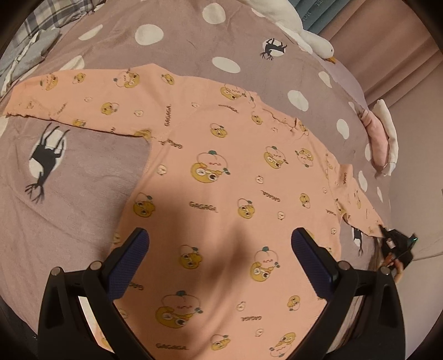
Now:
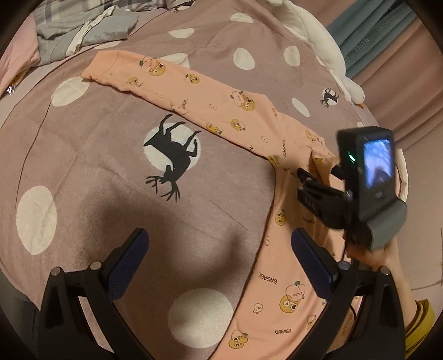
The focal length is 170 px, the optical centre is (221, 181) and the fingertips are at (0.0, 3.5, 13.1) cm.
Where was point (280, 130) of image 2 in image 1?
[168, 96]
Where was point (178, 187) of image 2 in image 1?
[44, 189]
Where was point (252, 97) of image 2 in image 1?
[138, 70]
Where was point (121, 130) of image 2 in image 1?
[19, 150]
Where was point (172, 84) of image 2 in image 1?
[60, 92]
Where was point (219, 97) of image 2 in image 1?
[100, 85]
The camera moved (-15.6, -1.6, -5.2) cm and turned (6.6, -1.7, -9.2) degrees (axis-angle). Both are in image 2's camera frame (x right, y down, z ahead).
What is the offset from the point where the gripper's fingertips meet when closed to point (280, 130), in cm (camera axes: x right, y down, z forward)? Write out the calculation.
In image 1: (168, 96)
Lens distortion: too large to triangulate
Estimated depth: about 28.3 cm
Right of the camera: about 10.5 cm
Down from the camera: about -9.3 cm
From the fingertips = (right, down, depth) - fingertips = (10.5, -9.3, 28.3) - (0.0, 3.5, 13.1) = (10.5, -12.8, 15.2) cm
Would the fingertips close on that exact spot? no
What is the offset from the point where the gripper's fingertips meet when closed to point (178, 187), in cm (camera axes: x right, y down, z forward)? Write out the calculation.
In image 1: (44, 189)
Lens distortion: too large to triangulate
Estimated depth: about 17.0 cm
Right of the camera = (x - centre x) * depth / focal length = (178 - 221) * 17.0 / 170 = -4.3 cm
Down from the camera = (y - centre y) * depth / focal length = (187 - 181) * 17.0 / 170 = 0.6 cm
From the fingertips = (right, down, depth) - fingertips = (-4.3, 0.6, 17.0) - (0.0, 3.5, 13.1) = (-4.3, -2.9, 3.9) cm
Would the fingertips close on that exact spot? no
